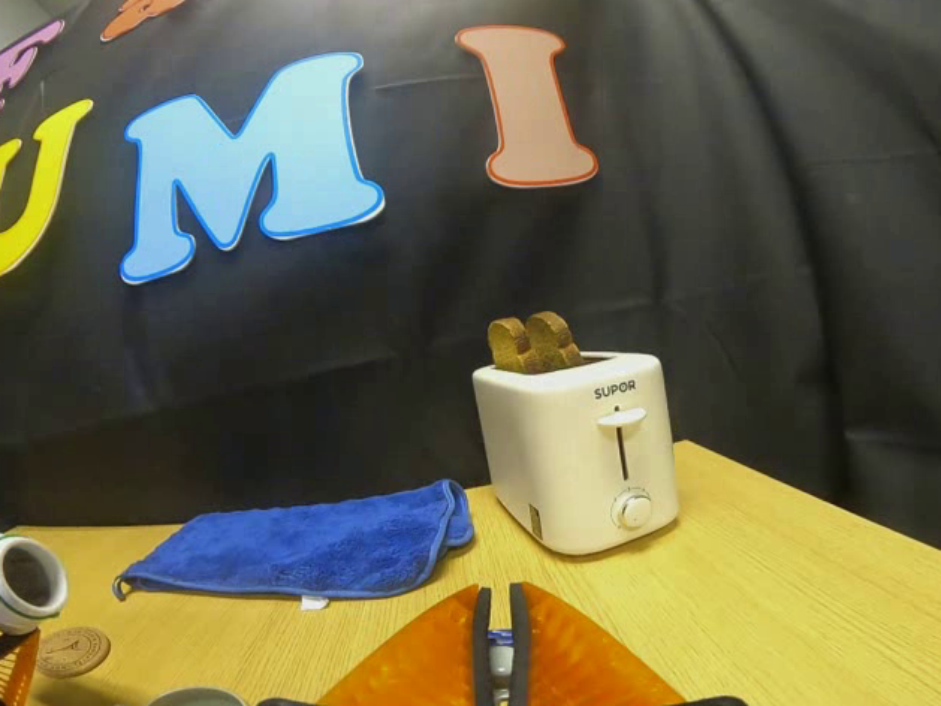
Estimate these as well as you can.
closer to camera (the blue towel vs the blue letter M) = blue towel
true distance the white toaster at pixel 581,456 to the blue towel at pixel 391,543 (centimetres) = 18.4
